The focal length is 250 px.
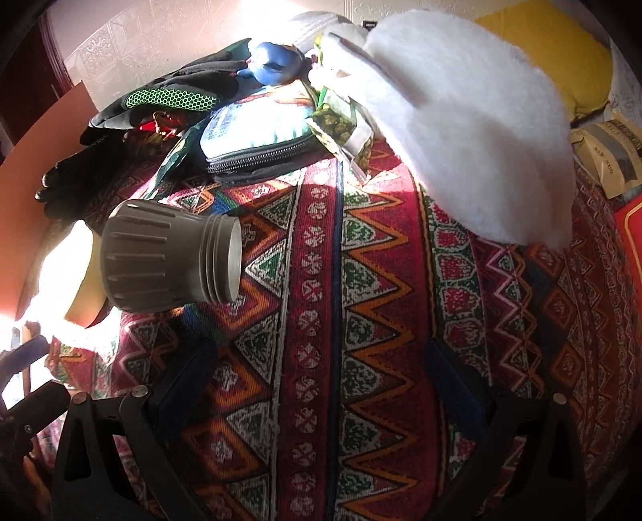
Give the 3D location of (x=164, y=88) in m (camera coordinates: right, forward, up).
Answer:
(-0.142, 0.151, 0.165)

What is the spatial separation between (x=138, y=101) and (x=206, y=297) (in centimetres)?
21.6

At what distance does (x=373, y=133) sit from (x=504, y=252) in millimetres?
112

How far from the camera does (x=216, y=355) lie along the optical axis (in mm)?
101

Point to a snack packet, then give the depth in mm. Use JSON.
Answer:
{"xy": [342, 124], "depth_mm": 127}

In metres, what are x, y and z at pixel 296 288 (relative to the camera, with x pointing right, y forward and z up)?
(-0.010, 0.117, -0.011)

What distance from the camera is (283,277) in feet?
0.396

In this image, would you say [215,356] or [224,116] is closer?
[215,356]

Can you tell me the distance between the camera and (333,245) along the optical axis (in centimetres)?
12.7

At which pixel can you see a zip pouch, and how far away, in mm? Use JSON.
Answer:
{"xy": [256, 135], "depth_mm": 143}

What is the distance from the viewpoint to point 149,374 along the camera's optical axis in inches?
3.82

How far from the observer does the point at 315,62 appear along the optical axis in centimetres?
18.1

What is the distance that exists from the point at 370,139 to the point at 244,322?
12.9 cm

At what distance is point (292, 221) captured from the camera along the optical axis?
5.32 inches

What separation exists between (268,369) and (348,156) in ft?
0.406

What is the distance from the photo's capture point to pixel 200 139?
154 mm

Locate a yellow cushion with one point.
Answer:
(553, 55)

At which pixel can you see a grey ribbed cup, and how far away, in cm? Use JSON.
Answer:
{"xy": [168, 255], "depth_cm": 8.8}

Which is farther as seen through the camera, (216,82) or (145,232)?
(216,82)

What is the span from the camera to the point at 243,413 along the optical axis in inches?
3.55

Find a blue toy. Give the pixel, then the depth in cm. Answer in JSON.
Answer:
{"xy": [276, 61], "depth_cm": 16.8}
